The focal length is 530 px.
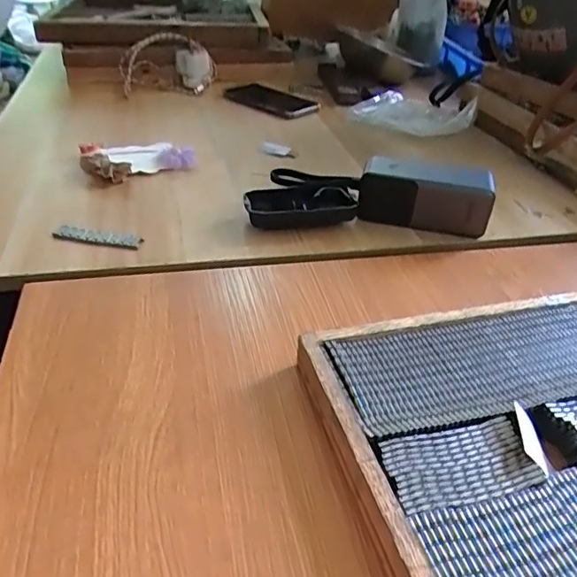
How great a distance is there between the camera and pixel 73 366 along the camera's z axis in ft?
1.19

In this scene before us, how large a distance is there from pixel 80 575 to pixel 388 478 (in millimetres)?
161

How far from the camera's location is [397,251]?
0.51 metres

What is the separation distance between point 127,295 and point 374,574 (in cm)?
28.0

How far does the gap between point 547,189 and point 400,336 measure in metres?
0.39

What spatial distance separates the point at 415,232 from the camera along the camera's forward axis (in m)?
0.54

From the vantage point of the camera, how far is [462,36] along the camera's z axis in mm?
1259

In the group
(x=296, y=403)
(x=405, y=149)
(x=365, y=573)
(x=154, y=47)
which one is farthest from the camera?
(x=154, y=47)

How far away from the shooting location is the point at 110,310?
418 millimetres

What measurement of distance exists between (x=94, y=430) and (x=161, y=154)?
1.284 ft

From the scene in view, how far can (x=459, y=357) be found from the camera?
0.36 m

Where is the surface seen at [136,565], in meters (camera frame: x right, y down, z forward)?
(-0.074, 0.136, 0.259)

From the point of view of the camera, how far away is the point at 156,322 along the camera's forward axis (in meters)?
0.41

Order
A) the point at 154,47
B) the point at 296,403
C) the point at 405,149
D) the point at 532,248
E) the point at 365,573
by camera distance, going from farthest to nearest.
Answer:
1. the point at 154,47
2. the point at 405,149
3. the point at 532,248
4. the point at 296,403
5. the point at 365,573

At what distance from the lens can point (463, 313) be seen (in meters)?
0.40

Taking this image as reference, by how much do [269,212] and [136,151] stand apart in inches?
8.95

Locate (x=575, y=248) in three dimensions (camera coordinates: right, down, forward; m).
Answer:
(0.295, -0.041, 0.542)

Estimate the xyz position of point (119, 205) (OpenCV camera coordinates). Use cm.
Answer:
(-17.7, -8.6, 55.1)

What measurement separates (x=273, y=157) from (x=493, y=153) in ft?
1.03

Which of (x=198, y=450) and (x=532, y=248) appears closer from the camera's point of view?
(x=198, y=450)

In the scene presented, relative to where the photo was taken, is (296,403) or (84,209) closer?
(296,403)

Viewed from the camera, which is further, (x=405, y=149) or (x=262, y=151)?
(x=405, y=149)

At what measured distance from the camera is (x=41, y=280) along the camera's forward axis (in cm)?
44.1
